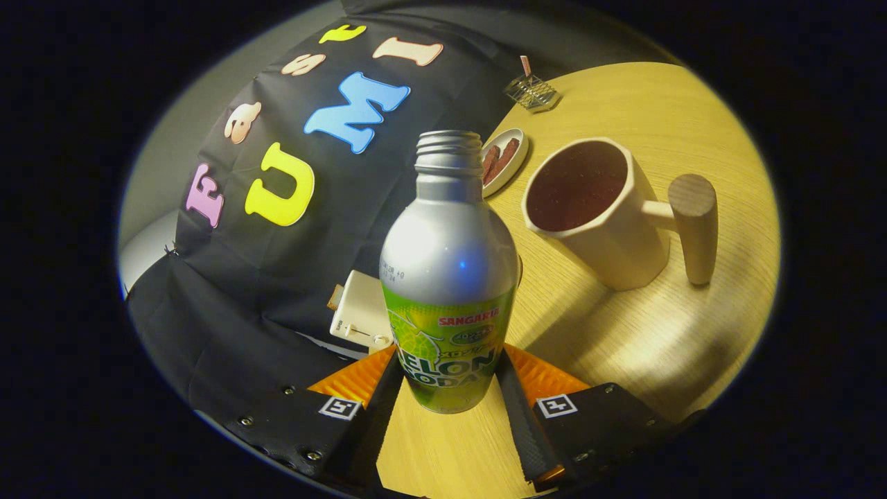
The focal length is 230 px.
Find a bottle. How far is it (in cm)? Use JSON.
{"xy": [448, 262], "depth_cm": 7.7}
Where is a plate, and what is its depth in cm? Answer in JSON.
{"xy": [513, 134], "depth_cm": 40.4}
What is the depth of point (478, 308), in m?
0.08
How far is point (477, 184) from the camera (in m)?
0.08
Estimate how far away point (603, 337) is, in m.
0.14
